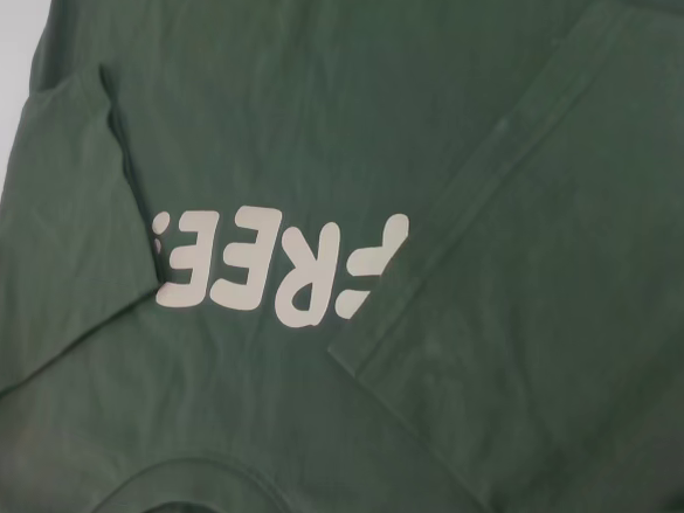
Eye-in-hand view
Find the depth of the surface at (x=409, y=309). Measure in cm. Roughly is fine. approximately 30 centimetres
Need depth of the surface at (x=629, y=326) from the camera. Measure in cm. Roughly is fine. approximately 24 centimetres
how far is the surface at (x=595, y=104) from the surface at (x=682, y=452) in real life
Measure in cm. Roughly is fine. approximately 14 centimetres
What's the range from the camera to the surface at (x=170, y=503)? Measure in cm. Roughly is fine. approximately 34 centimetres
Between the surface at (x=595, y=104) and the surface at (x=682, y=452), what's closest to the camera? the surface at (x=682, y=452)
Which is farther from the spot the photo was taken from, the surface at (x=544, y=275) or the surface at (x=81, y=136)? the surface at (x=81, y=136)
